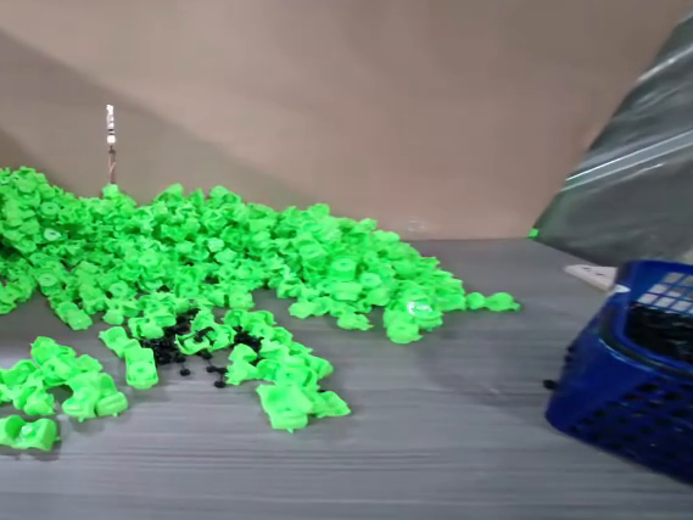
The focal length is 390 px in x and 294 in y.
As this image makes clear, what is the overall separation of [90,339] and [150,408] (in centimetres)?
14.2

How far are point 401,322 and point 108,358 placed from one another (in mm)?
371

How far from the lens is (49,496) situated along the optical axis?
0.693 ft

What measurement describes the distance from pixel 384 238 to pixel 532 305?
235 mm

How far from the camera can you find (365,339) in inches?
22.30

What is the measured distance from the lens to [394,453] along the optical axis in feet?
1.28

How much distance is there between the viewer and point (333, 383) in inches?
18.25

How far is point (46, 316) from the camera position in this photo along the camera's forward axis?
40.8 cm

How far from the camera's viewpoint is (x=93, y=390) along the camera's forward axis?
0.995 feet

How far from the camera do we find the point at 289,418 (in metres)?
0.38

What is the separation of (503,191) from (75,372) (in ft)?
2.92

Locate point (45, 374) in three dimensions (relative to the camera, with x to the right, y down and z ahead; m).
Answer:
(-0.267, 0.152, 0.299)

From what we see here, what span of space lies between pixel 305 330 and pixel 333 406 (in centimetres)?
16.3

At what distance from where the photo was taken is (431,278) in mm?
738

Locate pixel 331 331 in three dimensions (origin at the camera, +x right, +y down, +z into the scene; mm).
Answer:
(-14, 122, 565)

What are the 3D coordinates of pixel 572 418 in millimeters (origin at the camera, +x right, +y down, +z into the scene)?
(179, 193, 496)

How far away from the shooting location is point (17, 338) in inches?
14.20

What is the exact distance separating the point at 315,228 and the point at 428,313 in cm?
20.4
